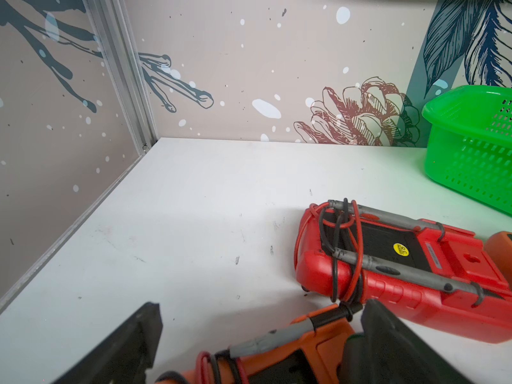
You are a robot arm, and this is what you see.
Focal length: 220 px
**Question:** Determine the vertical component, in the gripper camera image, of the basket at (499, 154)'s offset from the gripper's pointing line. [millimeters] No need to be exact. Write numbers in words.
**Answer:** Up: five millimetres.

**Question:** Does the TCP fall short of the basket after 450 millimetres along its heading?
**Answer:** Nope.

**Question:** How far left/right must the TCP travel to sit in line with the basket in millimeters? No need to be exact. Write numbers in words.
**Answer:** Right: two hundred eighty-five millimetres.

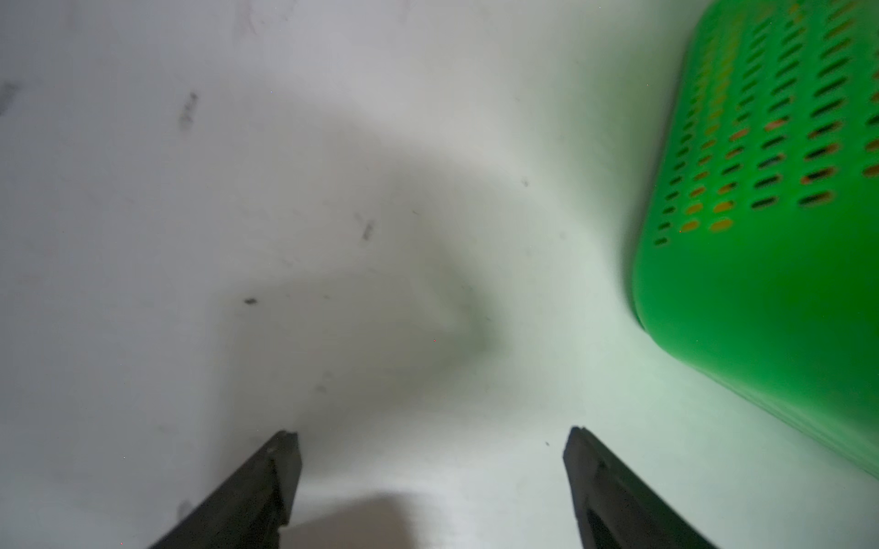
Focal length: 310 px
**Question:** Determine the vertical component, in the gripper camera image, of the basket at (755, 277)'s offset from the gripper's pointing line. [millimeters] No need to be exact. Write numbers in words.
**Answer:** Up: forty-three millimetres.

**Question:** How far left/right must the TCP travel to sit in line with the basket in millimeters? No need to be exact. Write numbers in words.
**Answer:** Right: ninety-nine millimetres.

